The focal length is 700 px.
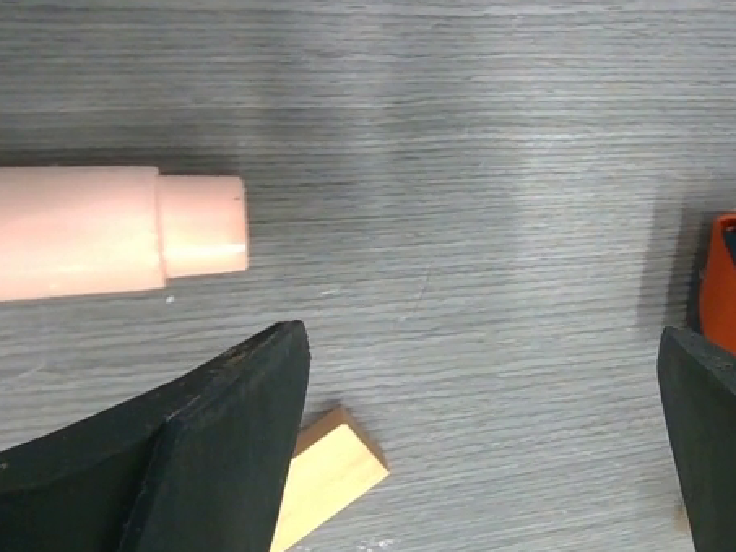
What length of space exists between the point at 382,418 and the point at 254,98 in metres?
0.108

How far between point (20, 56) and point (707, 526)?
187mm

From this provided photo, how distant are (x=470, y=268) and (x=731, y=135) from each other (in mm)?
101

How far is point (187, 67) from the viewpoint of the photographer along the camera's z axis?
7.59 inches

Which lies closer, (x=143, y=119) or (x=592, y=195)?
(x=143, y=119)

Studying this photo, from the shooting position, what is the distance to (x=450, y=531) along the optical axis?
25.4 centimetres

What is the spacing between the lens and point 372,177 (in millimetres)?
209

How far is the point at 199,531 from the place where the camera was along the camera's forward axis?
0.102 meters

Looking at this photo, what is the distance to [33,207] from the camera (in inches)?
6.84

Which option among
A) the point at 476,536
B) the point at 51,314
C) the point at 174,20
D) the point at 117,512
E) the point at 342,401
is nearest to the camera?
the point at 117,512

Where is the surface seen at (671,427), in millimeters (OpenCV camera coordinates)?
(59, 30, 130)

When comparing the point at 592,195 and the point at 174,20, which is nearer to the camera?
the point at 174,20

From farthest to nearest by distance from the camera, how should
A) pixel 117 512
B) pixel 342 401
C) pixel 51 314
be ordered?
pixel 342 401
pixel 51 314
pixel 117 512

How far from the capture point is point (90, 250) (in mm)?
176

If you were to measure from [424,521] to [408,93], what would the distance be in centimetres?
14.8

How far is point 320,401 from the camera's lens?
23.0cm

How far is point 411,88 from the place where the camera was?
0.202m

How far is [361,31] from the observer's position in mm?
195

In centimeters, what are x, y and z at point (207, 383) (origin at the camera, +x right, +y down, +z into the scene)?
(-2.4, 1.6, 11.2)

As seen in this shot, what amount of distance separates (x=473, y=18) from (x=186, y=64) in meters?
0.079

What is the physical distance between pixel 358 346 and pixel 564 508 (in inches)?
4.18

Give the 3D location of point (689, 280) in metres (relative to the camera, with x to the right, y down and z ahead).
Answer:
(0.114, 0.002, 0.235)

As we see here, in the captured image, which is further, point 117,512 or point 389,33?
point 389,33
